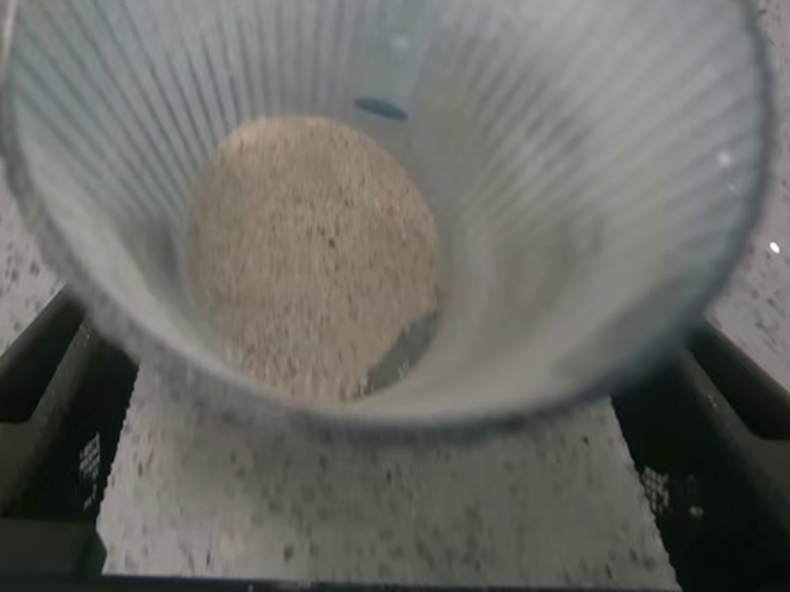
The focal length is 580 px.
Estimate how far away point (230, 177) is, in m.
0.172
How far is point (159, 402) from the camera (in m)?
0.154
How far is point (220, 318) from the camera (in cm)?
16.1
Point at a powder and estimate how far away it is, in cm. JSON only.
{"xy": [312, 234], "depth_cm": 17.0}
